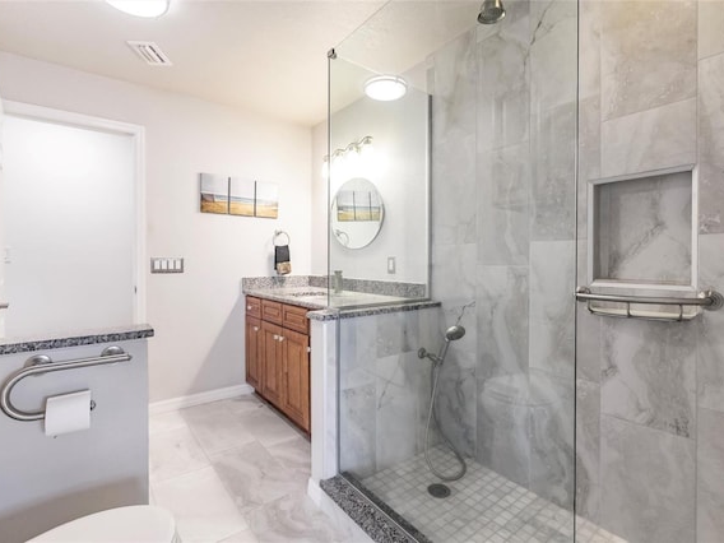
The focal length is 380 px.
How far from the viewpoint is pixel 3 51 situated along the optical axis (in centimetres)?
239

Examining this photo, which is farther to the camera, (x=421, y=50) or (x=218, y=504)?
(x=421, y=50)

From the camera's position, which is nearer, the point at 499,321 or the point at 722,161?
the point at 722,161

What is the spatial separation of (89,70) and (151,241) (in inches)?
47.2

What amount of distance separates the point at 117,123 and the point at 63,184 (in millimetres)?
1159

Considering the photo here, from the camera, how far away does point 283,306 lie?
2653 mm

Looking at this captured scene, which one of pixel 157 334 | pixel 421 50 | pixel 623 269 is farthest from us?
pixel 157 334

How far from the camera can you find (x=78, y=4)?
1.94 meters

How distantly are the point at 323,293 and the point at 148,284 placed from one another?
1.31 metres

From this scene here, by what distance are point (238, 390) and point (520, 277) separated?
2571 millimetres

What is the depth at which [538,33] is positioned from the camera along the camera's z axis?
167 cm

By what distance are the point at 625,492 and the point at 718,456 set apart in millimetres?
374

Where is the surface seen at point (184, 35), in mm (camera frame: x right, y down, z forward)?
(-1009, -1345, 2187)

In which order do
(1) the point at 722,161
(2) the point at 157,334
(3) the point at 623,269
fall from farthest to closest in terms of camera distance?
(2) the point at 157,334 > (3) the point at 623,269 > (1) the point at 722,161

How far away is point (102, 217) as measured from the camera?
3.60 m

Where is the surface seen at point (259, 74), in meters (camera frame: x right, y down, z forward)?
(-0.70, -1.36, 2.63)

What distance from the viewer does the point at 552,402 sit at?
1655 millimetres

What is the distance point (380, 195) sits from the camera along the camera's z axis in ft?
8.01

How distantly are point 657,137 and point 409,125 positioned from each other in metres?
1.26

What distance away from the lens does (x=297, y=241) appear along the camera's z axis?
3.59 metres

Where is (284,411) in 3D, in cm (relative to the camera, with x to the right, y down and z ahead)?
(-54, 99, 271)

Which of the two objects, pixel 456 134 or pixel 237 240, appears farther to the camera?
pixel 237 240

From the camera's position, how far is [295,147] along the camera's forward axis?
3.55 metres
